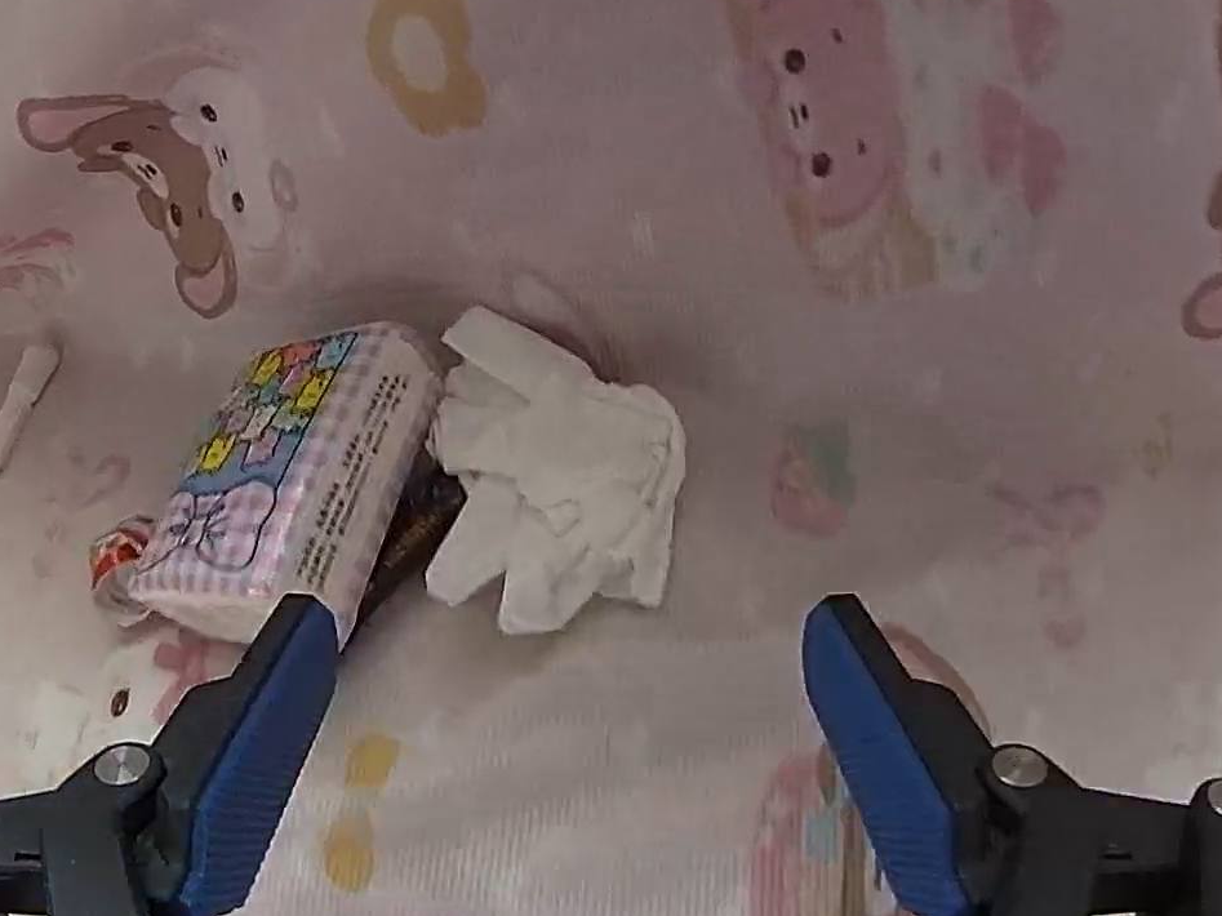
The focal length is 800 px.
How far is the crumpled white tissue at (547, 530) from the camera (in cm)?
17.7
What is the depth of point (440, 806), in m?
0.141
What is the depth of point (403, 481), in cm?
17.2
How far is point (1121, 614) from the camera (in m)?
0.145
